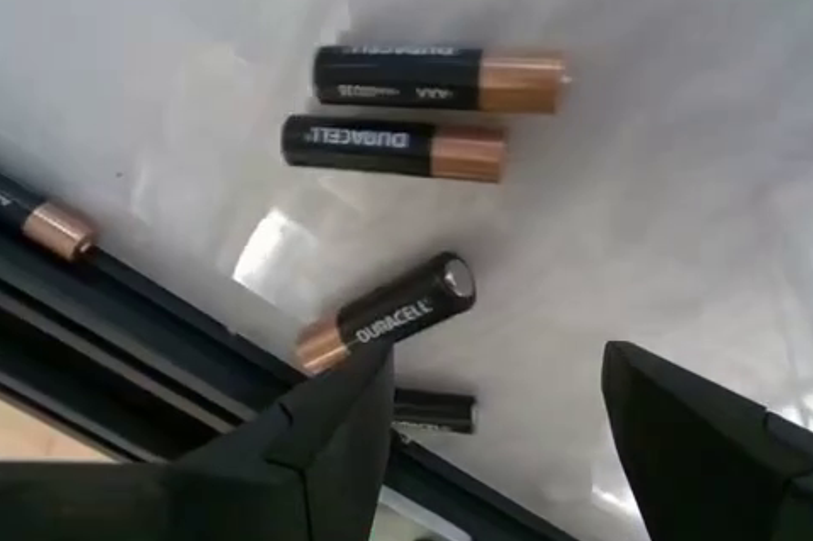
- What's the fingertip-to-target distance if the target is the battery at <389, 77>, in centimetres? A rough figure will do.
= 6
